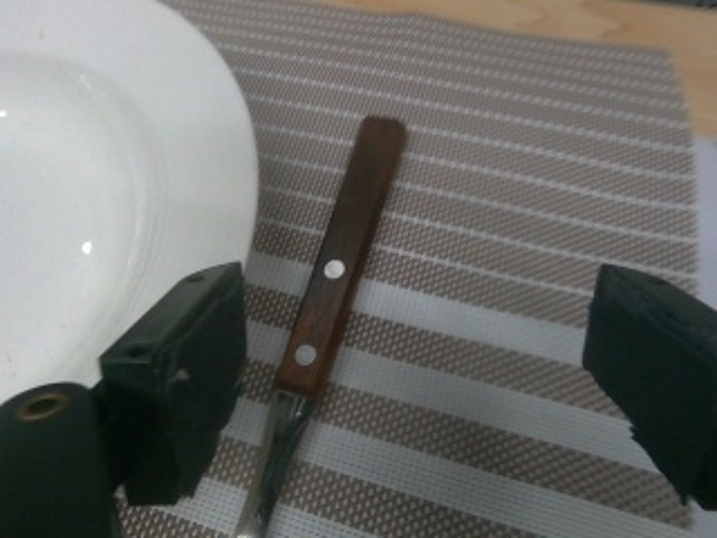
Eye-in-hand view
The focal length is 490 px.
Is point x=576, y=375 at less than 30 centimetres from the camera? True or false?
True
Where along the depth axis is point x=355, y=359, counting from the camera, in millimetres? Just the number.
144
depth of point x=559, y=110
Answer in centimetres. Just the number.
18.3
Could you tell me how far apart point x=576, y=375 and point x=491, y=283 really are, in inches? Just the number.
1.4
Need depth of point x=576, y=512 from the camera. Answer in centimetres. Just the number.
12.2
